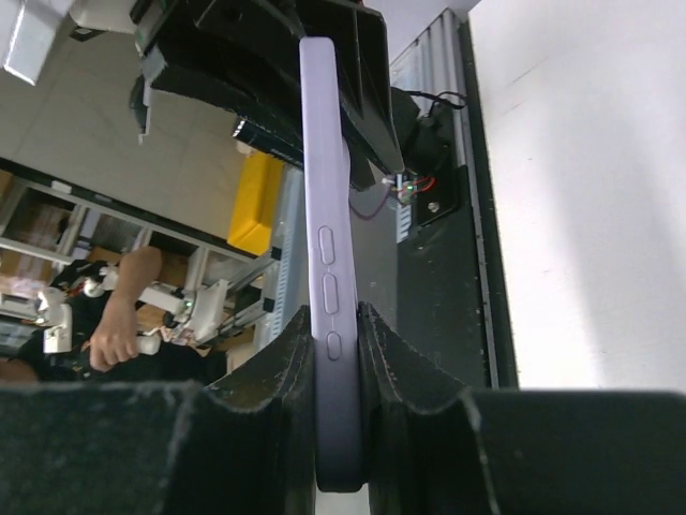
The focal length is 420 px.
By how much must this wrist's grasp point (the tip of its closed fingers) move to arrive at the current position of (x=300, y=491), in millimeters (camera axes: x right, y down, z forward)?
(-7, 24, -74)

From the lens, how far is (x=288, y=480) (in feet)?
0.208

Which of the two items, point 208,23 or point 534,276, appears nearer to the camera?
point 208,23

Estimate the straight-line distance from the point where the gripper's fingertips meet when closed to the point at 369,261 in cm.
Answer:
50.0

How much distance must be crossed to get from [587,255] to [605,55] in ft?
0.723

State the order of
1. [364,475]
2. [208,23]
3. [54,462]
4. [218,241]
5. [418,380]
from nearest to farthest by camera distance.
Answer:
[54,462] → [418,380] → [364,475] → [208,23] → [218,241]

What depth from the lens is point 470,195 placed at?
0.518 meters

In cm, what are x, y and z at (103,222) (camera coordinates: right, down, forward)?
(-141.3, -22.2, 242.3)

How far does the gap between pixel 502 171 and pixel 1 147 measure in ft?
8.398

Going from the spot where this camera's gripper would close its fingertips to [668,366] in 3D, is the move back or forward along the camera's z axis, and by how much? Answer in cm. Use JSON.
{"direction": "forward", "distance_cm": 14.7}

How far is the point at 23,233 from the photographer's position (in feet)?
7.148

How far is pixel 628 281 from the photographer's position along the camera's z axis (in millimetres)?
336

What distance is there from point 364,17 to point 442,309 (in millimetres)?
355

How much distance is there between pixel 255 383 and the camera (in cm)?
7.6

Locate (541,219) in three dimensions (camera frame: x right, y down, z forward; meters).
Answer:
(0.200, -0.042, 0.422)

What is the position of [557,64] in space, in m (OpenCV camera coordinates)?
(0.243, -0.223, 0.471)

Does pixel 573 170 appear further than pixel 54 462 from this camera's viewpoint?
Yes

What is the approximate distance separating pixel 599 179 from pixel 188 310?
93.3cm

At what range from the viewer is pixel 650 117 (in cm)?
36.7

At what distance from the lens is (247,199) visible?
2610 mm

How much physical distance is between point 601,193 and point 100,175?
258.9 cm

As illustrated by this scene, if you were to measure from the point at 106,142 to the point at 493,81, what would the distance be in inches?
97.46

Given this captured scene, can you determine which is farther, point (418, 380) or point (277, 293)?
point (277, 293)

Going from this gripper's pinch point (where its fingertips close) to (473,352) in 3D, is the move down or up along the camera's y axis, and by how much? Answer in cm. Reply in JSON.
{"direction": "down", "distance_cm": 7.9}

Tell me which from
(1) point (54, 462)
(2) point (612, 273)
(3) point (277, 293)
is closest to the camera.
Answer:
(1) point (54, 462)

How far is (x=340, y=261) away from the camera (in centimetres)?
11.6

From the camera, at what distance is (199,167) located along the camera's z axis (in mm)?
2706
